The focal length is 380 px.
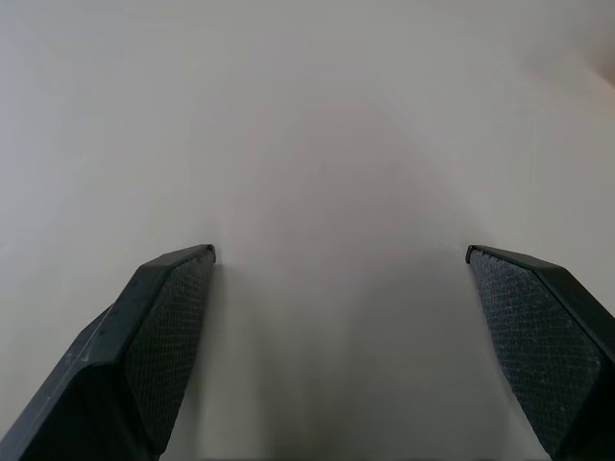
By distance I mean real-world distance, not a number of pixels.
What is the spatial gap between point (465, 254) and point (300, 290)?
0.155ft

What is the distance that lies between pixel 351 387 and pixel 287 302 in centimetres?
2.6

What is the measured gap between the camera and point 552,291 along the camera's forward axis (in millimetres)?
67

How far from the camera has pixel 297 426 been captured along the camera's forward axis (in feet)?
0.273

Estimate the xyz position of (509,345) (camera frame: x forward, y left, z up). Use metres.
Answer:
(0.080, -0.043, -0.024)

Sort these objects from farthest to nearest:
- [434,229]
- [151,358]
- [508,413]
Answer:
[434,229]
[508,413]
[151,358]

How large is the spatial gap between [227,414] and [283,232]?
1.94 inches

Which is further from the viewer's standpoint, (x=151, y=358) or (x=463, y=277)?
(x=463, y=277)

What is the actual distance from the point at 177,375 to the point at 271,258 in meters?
0.041

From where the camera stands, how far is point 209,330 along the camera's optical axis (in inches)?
3.71

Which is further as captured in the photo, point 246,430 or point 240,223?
point 240,223

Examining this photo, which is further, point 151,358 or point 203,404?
point 203,404

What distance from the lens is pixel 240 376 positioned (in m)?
0.088

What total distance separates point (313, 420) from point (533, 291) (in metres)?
0.053

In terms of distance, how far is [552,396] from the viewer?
0.213 feet

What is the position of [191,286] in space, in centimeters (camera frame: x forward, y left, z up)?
(8.3, 2.6, -1.2)

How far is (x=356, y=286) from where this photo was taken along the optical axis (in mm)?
100

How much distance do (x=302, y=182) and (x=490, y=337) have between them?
0.068m

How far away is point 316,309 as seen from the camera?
9.7 centimetres

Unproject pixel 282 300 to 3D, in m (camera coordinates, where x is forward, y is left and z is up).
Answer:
(0.098, 0.007, -0.018)

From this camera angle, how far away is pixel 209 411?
8.4 cm

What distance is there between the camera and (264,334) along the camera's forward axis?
94mm

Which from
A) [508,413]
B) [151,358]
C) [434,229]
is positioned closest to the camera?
[151,358]
